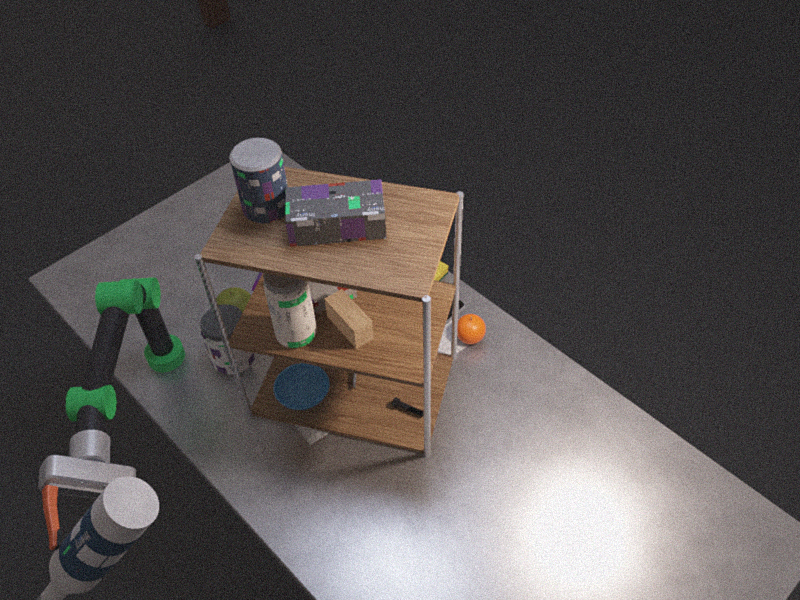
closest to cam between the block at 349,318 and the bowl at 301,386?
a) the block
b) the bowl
a
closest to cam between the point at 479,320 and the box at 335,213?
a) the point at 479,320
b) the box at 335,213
b
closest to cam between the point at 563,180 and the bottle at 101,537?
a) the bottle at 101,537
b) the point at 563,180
a
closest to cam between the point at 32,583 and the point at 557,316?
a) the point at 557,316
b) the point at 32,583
b
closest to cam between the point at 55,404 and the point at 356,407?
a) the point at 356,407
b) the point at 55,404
a
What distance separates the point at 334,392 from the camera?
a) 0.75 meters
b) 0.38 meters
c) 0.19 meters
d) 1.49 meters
d
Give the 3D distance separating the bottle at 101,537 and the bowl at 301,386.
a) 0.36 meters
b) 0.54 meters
b
